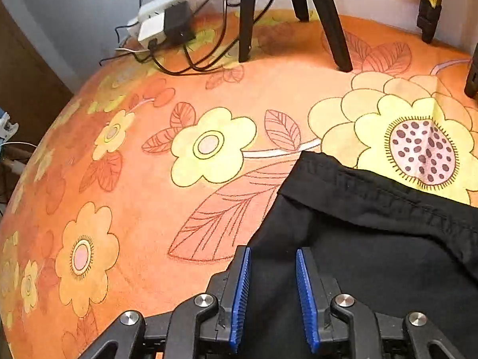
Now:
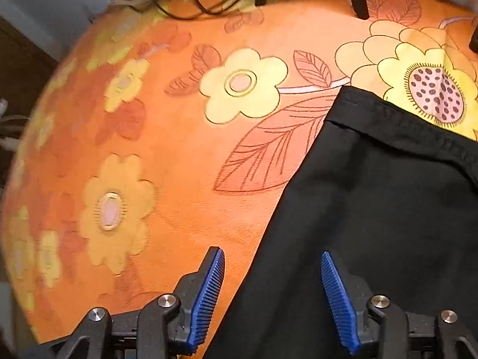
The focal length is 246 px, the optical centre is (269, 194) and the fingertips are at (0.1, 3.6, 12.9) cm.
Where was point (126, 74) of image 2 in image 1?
[115, 124]
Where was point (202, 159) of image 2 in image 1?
[161, 221]
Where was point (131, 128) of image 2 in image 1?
[108, 180]
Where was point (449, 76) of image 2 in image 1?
[439, 128]
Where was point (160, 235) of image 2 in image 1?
[118, 289]
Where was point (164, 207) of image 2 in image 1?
[123, 264]
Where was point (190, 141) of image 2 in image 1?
[154, 201]
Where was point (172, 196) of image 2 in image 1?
[132, 254]
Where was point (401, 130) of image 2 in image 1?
[367, 203]
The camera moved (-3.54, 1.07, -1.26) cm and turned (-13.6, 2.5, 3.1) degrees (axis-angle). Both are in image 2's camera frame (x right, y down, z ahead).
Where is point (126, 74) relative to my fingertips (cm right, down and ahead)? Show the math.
In image 1: (115, 124)
Lens distortion: large, but it has little effect on this depth
With the camera's turn undone = (115, 124) rotated by (13.6, -2.5, -3.1) degrees = (77, 62)
Parallax in x = 77 - 126 = -49 px
Pixels from centre = 77 - 269 = -192 px
Depth = (focal length × move right - pixels from centre × move ahead) / parallax = (246 × (-3.54) - (-192) × (-1.26)) / (-49) = (-870.84 - 241.92) / (-49) = -1112.76 / (-49) = 22.7 cm
Right of the camera ≈ -16.8 cm
Down from the camera ≈ -14.1 cm
From the fingertips = (right, down, depth) - fingertips = (-16.8, -14.1, 22.7) - (0.1, 3.6, 12.9) = (-16.9, -17.7, 9.8) cm
Is that point where the fingertips would close? no
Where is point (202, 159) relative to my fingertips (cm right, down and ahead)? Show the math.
In image 1: (161, 221)
Lens distortion: too large to triangulate
Estimated depth ≈ 17.3 cm
Right of the camera ≈ -4.9 cm
Down from the camera ≈ -2.6 cm
From the fingertips = (right, down, depth) - fingertips = (-4.9, -2.6, 17.3) - (0.1, 3.6, 12.9) = (-5.0, -6.2, 4.4) cm
Is that point where the fingertips would close? no
